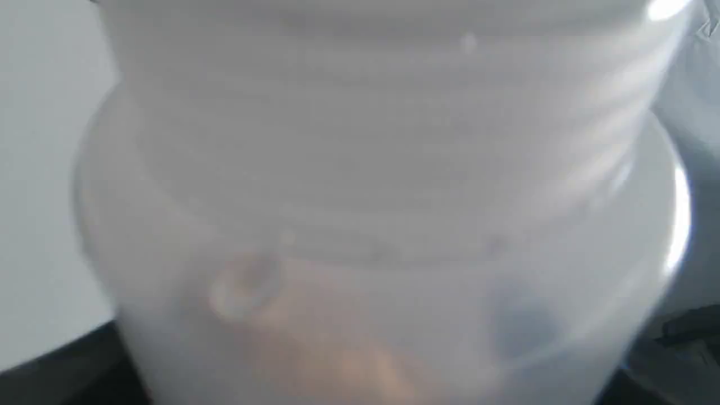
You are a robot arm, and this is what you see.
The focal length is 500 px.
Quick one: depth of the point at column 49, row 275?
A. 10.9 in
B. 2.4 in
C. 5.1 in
A
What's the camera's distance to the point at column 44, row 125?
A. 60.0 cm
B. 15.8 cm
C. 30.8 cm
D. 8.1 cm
C
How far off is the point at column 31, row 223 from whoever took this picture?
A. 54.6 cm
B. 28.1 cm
B
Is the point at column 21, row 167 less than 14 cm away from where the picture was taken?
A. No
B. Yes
A
